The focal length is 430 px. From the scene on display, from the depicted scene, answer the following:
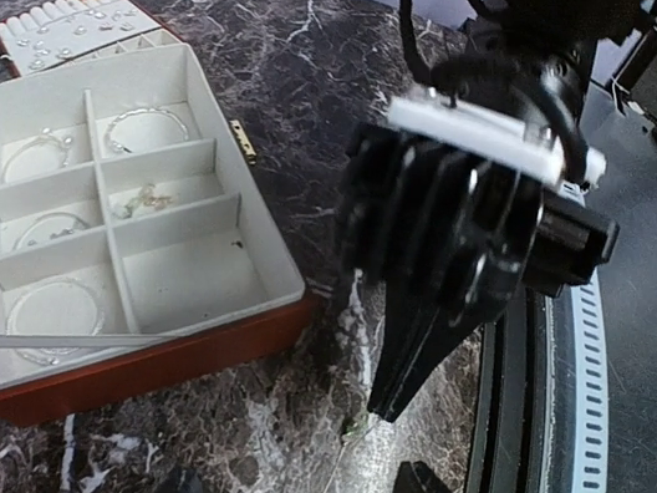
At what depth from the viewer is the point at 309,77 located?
15.59 inches

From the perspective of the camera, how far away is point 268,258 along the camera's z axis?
234 mm

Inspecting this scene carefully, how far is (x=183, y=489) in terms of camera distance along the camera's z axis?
74 mm

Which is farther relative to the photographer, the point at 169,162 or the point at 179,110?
the point at 179,110

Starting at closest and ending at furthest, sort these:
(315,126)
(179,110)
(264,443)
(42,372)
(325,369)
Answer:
1. (42,372)
2. (264,443)
3. (325,369)
4. (179,110)
5. (315,126)

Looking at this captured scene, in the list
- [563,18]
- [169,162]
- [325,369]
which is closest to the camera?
[563,18]

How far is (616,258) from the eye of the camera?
0.36 metres

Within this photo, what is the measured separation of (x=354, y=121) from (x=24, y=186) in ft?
0.89

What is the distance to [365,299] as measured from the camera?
275 mm

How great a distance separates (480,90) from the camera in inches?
5.74

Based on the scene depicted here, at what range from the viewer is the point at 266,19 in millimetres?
450

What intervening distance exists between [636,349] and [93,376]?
408 mm

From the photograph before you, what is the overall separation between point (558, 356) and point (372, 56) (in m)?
0.36

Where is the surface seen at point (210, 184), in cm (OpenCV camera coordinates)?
(-8.2, -4.3, 28.9)

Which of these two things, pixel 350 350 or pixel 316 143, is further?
pixel 316 143

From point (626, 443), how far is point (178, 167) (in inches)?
15.62

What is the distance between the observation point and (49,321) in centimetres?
20.9

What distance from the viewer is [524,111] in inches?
5.37

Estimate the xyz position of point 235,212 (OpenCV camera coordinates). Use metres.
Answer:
(-0.058, -0.021, 0.261)

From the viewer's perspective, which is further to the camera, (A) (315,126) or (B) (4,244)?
(A) (315,126)

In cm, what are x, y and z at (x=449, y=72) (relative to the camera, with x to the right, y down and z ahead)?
(4.9, -6.9, 15.8)

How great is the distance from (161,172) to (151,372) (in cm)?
14.4

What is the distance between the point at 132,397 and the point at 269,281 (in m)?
0.10
